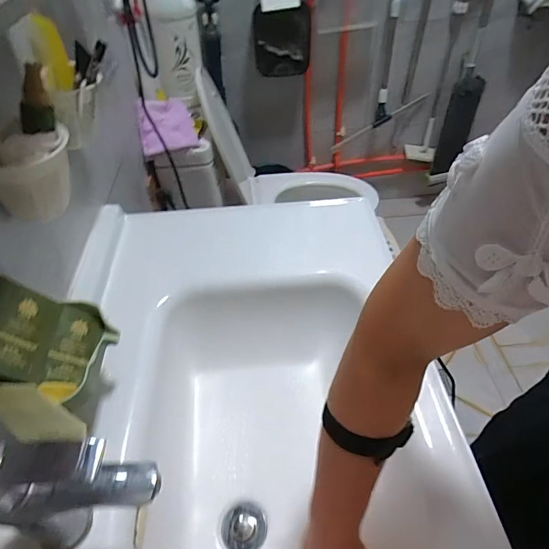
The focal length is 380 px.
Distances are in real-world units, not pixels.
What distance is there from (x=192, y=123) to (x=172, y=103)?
68mm

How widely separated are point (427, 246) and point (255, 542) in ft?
1.512

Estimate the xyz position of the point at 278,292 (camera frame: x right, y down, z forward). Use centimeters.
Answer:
(0.7, 3.0, 62.3)

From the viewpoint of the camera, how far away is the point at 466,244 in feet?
0.721

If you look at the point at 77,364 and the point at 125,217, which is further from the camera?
the point at 125,217

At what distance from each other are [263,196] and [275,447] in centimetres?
107.2

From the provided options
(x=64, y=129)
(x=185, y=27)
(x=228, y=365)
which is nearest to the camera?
(x=64, y=129)

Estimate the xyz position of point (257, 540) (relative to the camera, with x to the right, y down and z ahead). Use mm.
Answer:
(-23, 354, 490)

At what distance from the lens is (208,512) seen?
19.90 inches

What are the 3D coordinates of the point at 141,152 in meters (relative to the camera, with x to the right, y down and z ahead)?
(-0.341, -0.312, 0.997)

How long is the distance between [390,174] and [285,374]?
1.563m

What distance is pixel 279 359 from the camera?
2.076ft

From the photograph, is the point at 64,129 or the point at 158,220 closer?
the point at 64,129

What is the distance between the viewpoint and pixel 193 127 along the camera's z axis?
3.432ft

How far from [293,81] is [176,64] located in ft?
2.349

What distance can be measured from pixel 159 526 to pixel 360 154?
1.689m

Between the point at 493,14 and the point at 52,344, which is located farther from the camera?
the point at 493,14

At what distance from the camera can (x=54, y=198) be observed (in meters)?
0.462

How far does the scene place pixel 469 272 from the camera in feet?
0.723

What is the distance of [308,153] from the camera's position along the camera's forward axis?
7.102 feet

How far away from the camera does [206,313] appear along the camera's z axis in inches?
24.68

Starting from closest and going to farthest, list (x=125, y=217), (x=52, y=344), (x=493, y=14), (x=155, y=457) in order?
(x=52, y=344) → (x=155, y=457) → (x=125, y=217) → (x=493, y=14)

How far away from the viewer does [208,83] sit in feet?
3.837
